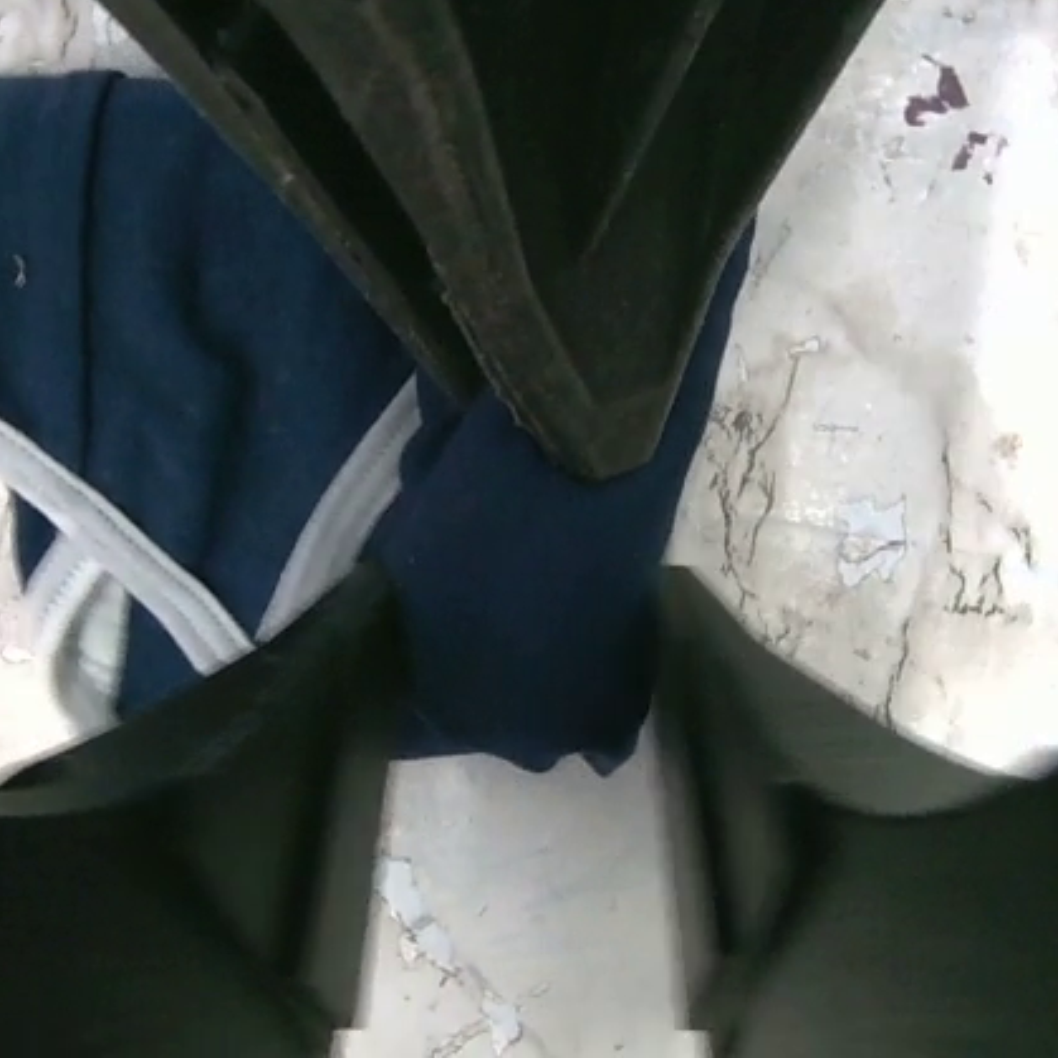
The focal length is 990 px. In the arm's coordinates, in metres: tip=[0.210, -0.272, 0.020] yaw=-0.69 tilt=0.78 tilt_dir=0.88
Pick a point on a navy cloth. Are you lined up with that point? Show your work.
Navy cloth: at (135, 306)
Where the gripper would land if lowered vertically: (526, 589)
Error right in the image ≈ -0.054 m
Error up in the image ≈ 0.042 m
Image right, in the arm's axes = (cos(yaw), sin(yaw)) = (cos(-0.69), sin(-0.69)) = (0.771, -0.637)
Image up, in the arm's axes = (-sin(yaw), cos(yaw)) = (0.637, 0.771)
Move = error right · image right + error up · image up = -0.054 · (0.771, -0.637) + 0.042 · (0.637, 0.771) = (-0.015, 0.067) m
Target = tip + move = (0.210, -0.272) + (-0.015, 0.067) = (0.195, -0.205) m
Length of the move = √((-0.015)² + 0.067²) = 0.069 m
Lined up (within 0.02 m)? 0.069 ≥ 0.02, so no
